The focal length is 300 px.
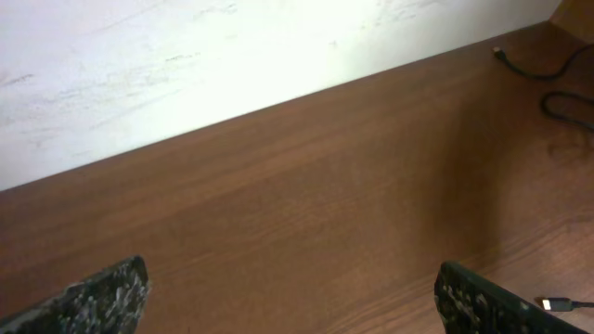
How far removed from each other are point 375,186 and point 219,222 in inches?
9.83

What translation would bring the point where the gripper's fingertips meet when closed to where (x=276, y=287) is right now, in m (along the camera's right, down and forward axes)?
(-0.027, 0.123, 0.300)

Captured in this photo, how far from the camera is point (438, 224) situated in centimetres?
44.9

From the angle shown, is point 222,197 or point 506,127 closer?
point 222,197

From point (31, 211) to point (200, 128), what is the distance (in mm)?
285

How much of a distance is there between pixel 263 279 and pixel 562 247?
0.431 m

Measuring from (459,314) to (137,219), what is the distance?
46.4 centimetres

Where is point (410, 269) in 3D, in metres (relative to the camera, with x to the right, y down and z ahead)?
(0.154, 0.139, 0.410)

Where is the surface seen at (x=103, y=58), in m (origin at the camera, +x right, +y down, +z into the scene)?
(-0.254, -0.142, 0.390)

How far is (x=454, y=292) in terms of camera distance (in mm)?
86

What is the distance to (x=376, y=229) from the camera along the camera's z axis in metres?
0.443

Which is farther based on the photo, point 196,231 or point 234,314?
point 196,231

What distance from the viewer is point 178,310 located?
0.378m

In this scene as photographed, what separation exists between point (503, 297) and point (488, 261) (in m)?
0.423

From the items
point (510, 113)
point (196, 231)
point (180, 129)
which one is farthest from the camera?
point (510, 113)

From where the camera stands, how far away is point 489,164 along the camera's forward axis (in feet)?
1.680

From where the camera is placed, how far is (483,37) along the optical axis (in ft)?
2.358

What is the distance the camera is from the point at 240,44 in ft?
1.512

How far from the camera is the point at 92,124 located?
1.491 feet

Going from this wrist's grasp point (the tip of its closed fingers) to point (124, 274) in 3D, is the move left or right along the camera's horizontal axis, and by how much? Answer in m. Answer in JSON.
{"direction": "left", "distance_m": 0.046}

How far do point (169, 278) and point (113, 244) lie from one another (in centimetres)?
10.2

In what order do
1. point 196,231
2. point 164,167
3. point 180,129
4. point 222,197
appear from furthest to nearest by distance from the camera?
point 180,129, point 164,167, point 222,197, point 196,231

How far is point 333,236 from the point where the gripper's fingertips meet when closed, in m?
0.352

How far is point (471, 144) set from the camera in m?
0.537

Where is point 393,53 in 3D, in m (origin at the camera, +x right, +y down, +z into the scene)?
(0.201, -0.239, 0.627)

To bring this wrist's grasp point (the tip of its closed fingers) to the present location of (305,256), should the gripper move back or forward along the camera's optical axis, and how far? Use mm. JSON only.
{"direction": "forward", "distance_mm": 324}

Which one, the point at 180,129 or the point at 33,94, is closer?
the point at 33,94
